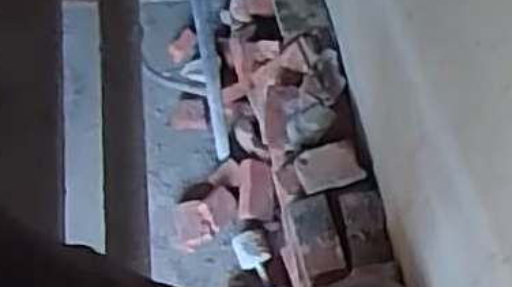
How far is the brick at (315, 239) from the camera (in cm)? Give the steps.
Opposite edges: (301, 198), (328, 273)
Actual span ≈ 19.1 cm
Span in the image = √((328 − 301)² + (273 − 198)²) = 80 px
Focal length ≈ 830 px
Distance = focal length × actual span / span in the image = 830 × 19.1 / 80 = 198.2 cm
